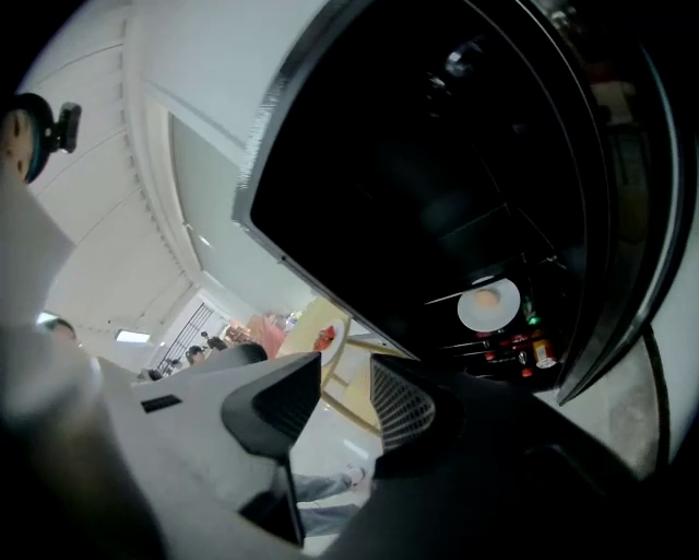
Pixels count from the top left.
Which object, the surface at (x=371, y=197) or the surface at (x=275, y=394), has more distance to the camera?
the surface at (x=371, y=197)
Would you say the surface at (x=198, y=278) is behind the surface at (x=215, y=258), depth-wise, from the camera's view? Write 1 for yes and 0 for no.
1
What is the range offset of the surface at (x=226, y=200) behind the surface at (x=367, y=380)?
~34.5 cm
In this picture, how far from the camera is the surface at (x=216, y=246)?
~183.1 cm
